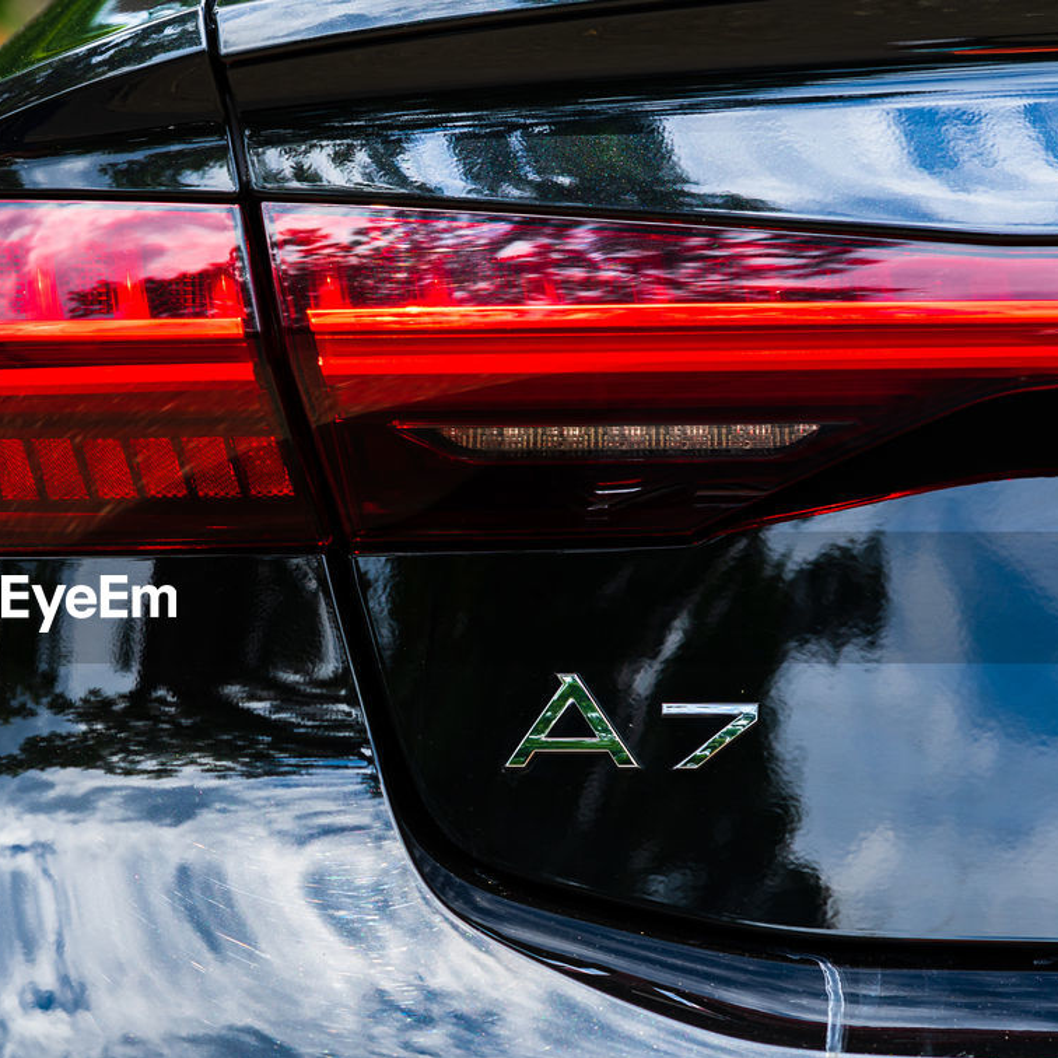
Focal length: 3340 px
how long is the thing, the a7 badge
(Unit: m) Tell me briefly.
Roughly 0.09 metres at its longest.
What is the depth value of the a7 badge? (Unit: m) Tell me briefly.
I'd say 1.25 metres.
